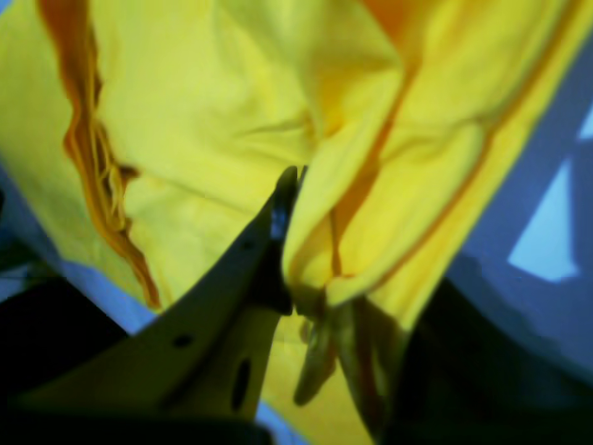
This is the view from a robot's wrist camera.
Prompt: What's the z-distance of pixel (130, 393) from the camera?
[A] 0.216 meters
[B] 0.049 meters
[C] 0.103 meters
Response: [B] 0.049 meters

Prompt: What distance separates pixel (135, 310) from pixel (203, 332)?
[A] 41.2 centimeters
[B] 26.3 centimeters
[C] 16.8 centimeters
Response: [B] 26.3 centimeters

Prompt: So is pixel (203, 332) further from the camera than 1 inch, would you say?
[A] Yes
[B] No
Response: [A] Yes

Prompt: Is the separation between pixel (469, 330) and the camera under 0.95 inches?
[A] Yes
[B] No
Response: [B] No

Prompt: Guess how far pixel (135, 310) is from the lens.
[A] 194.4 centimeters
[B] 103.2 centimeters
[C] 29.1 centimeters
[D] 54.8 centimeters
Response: [C] 29.1 centimeters

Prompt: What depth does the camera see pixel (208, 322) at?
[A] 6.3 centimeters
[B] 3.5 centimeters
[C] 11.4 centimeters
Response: [A] 6.3 centimeters

